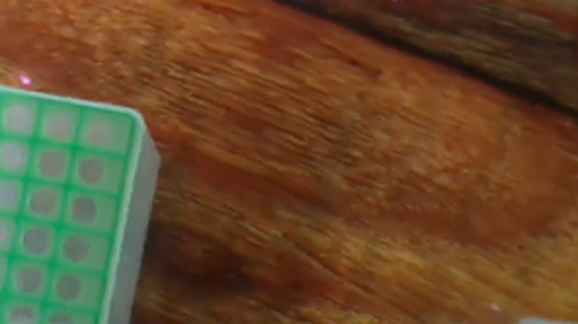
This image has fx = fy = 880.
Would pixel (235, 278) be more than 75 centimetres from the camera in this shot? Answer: no
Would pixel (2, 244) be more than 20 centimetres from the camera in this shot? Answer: yes
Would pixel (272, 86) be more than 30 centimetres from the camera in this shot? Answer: yes
